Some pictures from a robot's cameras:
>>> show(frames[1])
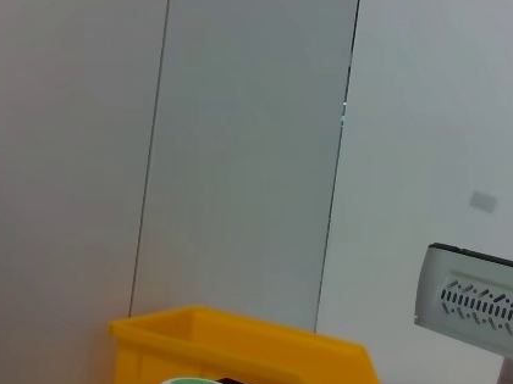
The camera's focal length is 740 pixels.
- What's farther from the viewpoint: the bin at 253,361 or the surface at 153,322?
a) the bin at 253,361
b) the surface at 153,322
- b)
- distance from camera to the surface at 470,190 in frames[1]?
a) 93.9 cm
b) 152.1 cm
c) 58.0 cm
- a)
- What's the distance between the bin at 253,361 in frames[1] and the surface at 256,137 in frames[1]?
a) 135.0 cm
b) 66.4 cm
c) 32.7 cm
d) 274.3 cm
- c)
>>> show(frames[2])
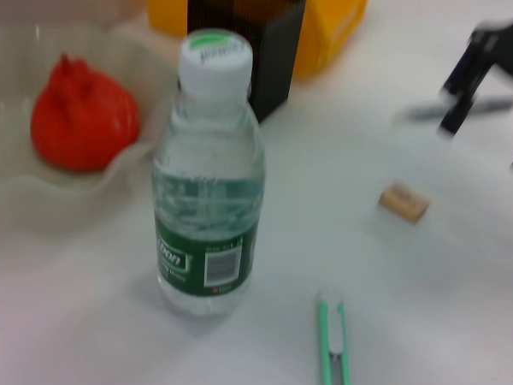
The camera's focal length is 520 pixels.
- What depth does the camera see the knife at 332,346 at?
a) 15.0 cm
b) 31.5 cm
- b)
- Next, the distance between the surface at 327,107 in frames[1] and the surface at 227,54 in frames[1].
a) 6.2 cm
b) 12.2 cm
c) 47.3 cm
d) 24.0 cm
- d)
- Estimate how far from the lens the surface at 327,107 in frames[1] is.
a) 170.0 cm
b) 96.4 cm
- b)
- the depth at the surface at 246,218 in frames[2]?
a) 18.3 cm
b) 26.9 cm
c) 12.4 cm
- b)
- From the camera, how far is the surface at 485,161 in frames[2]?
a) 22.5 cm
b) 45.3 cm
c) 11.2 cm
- b)
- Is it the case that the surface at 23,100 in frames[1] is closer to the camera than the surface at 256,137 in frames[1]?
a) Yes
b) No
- a)
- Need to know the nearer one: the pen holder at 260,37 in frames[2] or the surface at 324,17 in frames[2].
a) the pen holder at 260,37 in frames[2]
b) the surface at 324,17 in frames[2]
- a)
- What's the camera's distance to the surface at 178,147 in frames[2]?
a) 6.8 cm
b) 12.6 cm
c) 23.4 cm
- c)
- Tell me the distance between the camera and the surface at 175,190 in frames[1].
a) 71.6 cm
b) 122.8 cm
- a)
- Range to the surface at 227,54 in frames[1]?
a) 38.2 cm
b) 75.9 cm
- b)
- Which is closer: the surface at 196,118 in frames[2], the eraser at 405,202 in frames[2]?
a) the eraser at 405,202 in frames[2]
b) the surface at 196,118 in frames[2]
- b)
